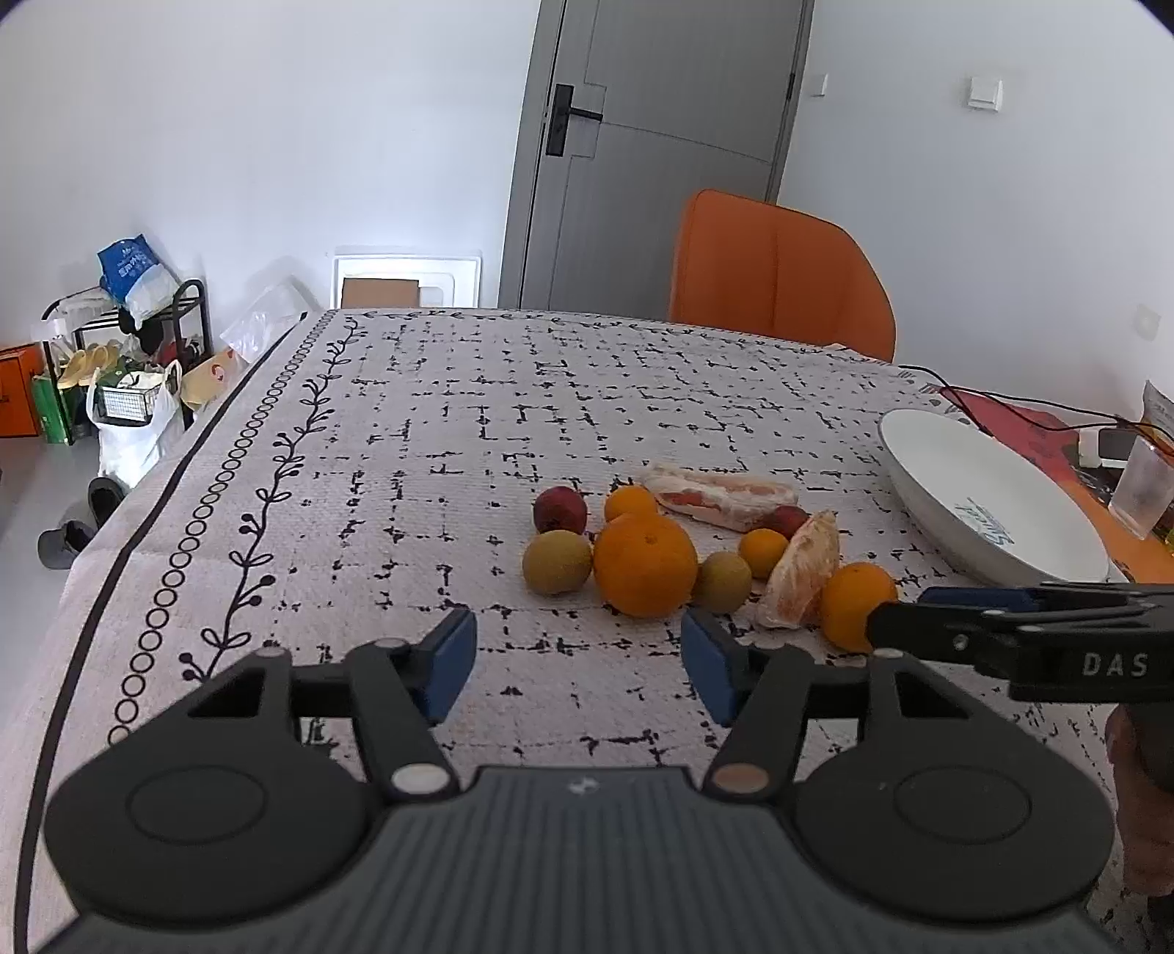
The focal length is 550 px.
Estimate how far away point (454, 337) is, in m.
0.427
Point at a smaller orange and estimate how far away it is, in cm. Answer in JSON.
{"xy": [858, 588], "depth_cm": 19.7}
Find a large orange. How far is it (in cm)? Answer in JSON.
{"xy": [646, 561], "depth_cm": 19.7}
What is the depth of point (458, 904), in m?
0.039
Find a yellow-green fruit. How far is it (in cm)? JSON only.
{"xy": [556, 561], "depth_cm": 20.4}
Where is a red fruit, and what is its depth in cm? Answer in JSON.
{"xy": [560, 508], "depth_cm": 23.2}
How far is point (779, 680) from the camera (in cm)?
8.4
